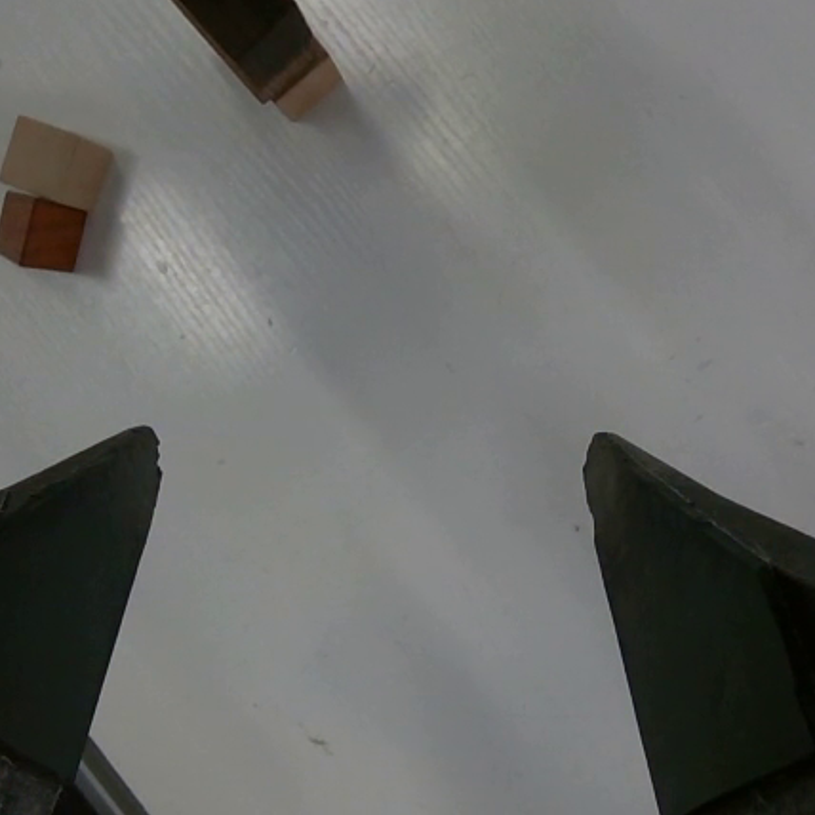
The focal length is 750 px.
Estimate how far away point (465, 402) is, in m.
0.329
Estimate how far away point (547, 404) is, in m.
0.325
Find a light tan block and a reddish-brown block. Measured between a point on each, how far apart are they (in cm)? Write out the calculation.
Light tan block: at (52, 164), depth ≈ 31.4 cm
Reddish-brown block: at (40, 231), depth ≈ 31.3 cm
Difference across the image ≈ 2.9 cm
Depth difference = 31.4 − 31.3 = 0.1 cm
Total distance = √(difference across the image² + depth difference²) = √(2.9² + 0.1²) = 2.9 cm
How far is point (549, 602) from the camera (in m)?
0.329
